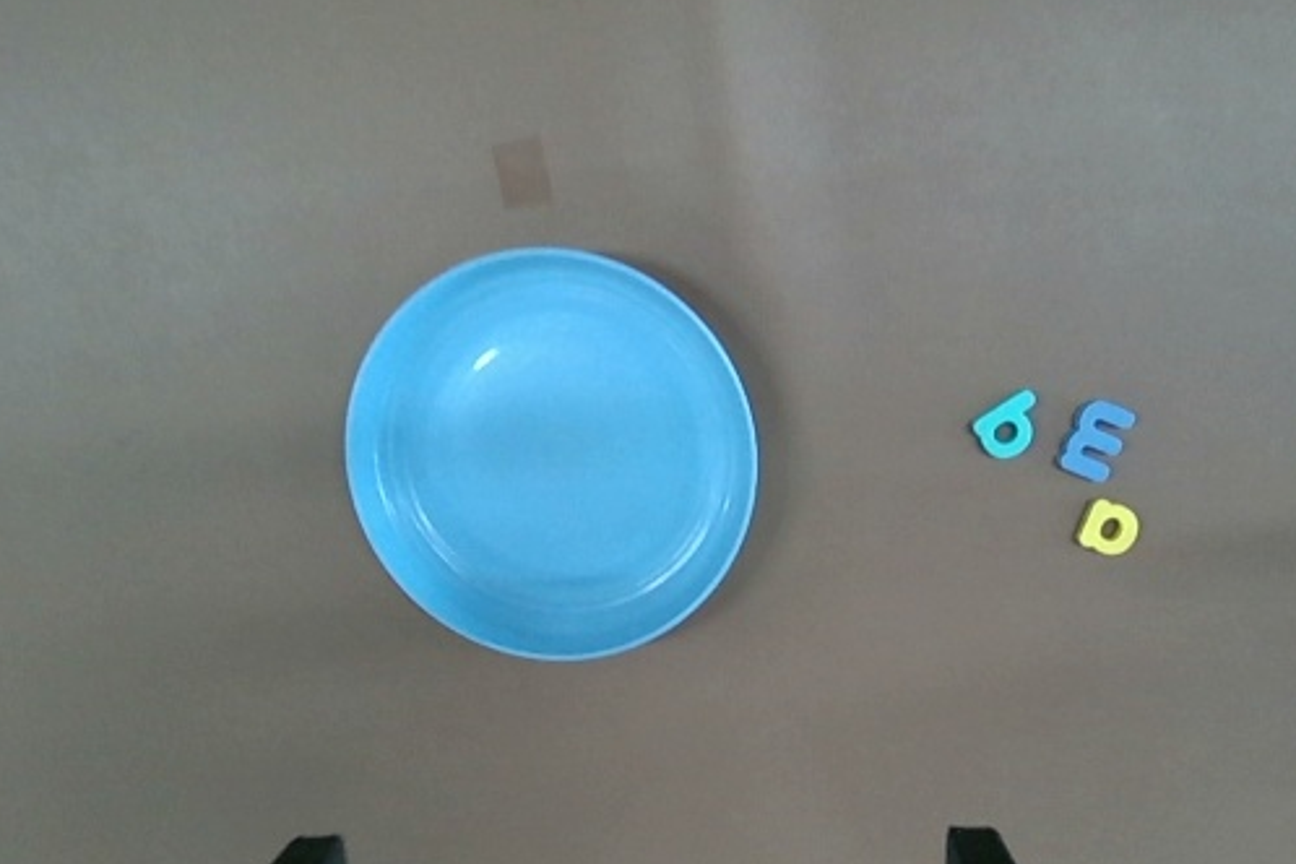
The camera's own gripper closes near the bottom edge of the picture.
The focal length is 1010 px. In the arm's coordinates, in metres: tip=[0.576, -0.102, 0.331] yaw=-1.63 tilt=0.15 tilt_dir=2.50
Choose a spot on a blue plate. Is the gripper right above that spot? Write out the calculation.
Blue plate: pixel (555, 459)
Going straight down, the gripper lands at: (748, 462)
Offset right in the picture ≈ -0.096 m
Offset up in the picture ≈ -0.002 m
Picture right, in the arm's axes = (cos(yaw), sin(yaw)) = (cos(-1.63), sin(-1.63)) = (-0.059, -0.998)
Picture up, in the arm's axes = (-sin(yaw), cos(yaw)) = (0.998, -0.059)
Move = offset right × picture right + offset up × picture up = -0.096 × (-0.059, -0.998) + (-0.002) × (0.998, -0.059) = (0.004, 0.096) m
Goal = tip + move = (0.576, -0.102) + (0.004, 0.096) = (0.580, -0.006) m
Length of the move = √(0.004² + 0.096²) = 0.096 m
Lined up (within 0.02 m)? 0.096 ≥ 0.02, so no
